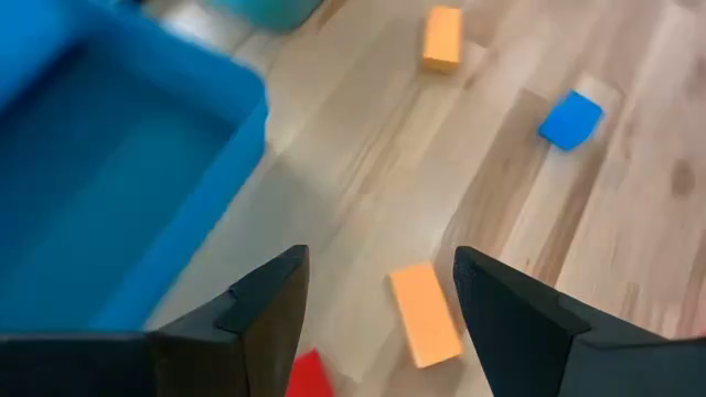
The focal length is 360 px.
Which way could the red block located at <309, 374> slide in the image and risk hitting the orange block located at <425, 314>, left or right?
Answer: right
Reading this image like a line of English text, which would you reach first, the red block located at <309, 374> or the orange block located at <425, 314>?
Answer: the red block
